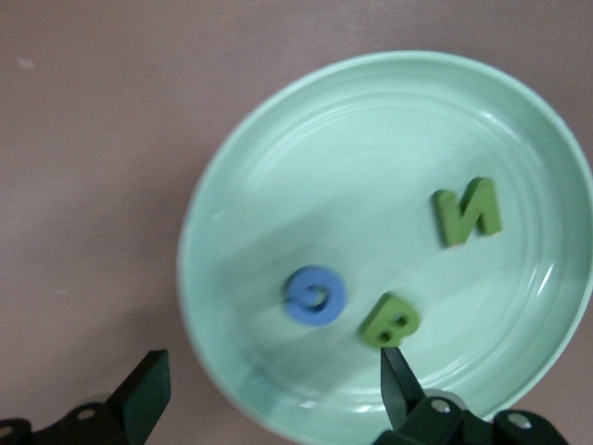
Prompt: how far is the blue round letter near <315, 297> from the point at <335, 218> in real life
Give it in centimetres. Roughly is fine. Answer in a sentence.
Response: The distance of the point at <335, 218> from the blue round letter near <315, 297> is about 4 cm.

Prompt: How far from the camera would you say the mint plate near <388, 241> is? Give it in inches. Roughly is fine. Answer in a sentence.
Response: The mint plate near <388, 241> appears at a camera distance of 7 in.

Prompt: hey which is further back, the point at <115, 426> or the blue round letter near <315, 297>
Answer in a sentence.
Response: Between the point at <115, 426> and the blue round letter near <315, 297>, the object deeper in the scene is the blue round letter near <315, 297>.

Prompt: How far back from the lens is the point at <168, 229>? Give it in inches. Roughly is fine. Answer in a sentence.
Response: In this image, the depth of the point at <168, 229> is roughly 7 in.

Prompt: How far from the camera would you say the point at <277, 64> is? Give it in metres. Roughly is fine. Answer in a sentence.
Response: The point at <277, 64> appears at a camera distance of 0.16 m.

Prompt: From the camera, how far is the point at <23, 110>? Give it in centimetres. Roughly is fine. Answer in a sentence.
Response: In camera coordinates, the point at <23, 110> has a depth of 16 cm.

